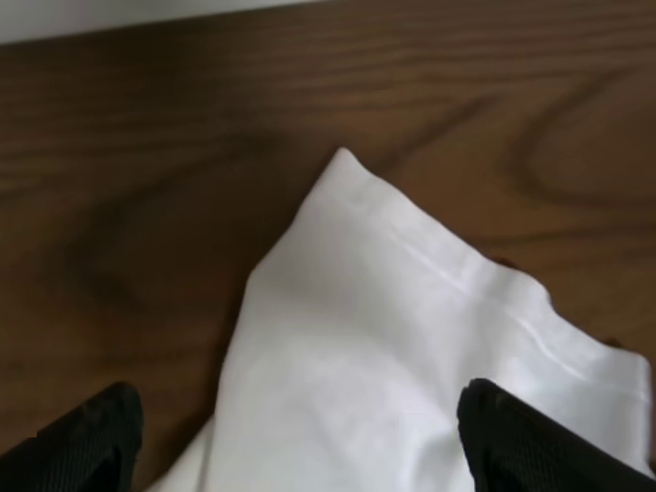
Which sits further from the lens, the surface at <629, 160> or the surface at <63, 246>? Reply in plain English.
Of the two, the surface at <63, 246> and the surface at <629, 160>, the farther is the surface at <629, 160>.
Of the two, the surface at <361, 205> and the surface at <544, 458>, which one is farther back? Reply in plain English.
Of the surface at <361, 205> and the surface at <544, 458>, the more distant from the viewpoint is the surface at <361, 205>.
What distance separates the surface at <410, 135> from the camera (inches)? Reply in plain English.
From where the picture was taken, the surface at <410, 135> is about 8 in away.
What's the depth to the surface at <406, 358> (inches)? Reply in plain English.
In camera coordinates, the surface at <406, 358> has a depth of 7 in.
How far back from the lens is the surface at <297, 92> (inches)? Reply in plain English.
The distance from the camera to the surface at <297, 92> comes out to 8 in.
